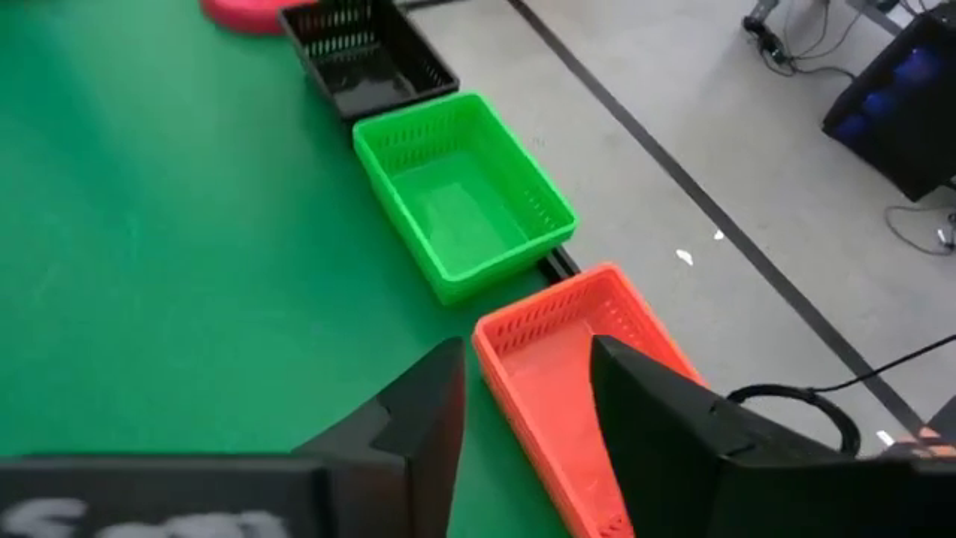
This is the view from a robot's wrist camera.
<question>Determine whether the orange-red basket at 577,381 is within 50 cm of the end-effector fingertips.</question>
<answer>Yes</answer>
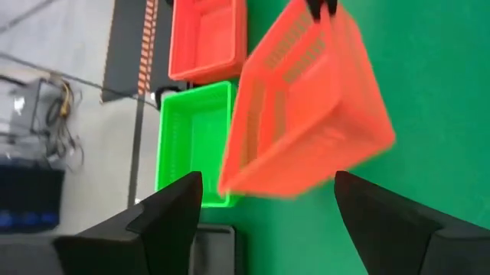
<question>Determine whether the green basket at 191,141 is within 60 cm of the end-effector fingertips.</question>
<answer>Yes</answer>
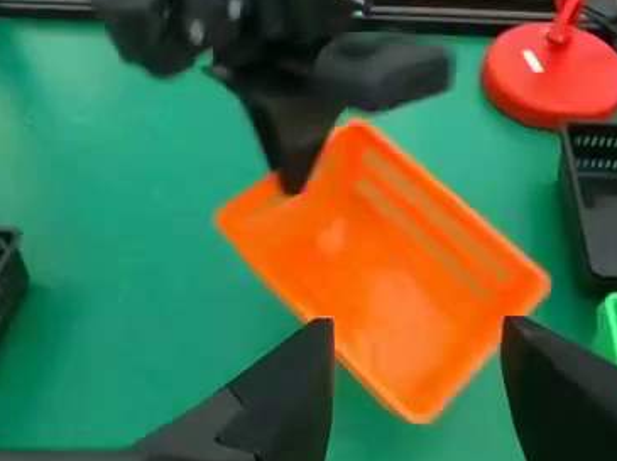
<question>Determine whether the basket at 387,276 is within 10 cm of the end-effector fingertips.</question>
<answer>No</answer>
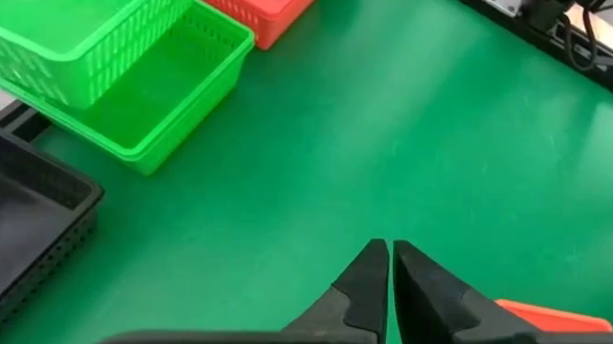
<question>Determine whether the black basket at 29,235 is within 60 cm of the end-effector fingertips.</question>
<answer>Yes</answer>
